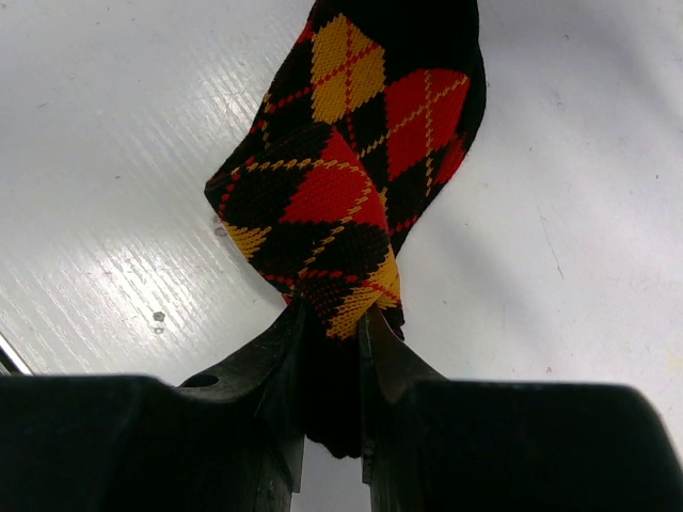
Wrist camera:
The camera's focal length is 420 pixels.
### Depth reading at the spot at (86, 158) in millimeters?
156

### How far is the spot at (91, 275) from where the picture was taken in millimeters?
153

### Tell me how far into the scene the spot at (240, 220) sits, measured from the camera. In millimeters, please.
125

### I'd like to know the distance between the spot at (542, 377) and the spot at (91, 275). In millimeters, please.
185

